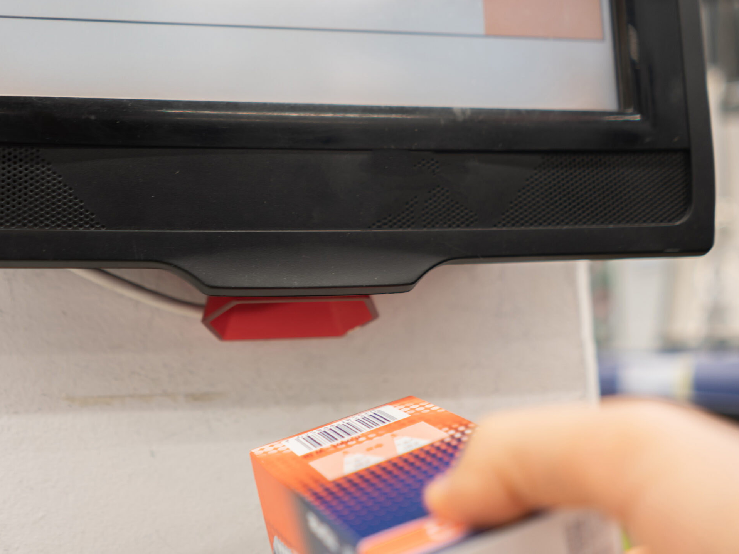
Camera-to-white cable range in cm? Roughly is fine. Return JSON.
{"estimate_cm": 30}

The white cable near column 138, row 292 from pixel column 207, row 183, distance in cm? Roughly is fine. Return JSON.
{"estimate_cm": 7}

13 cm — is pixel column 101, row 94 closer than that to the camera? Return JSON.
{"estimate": false}

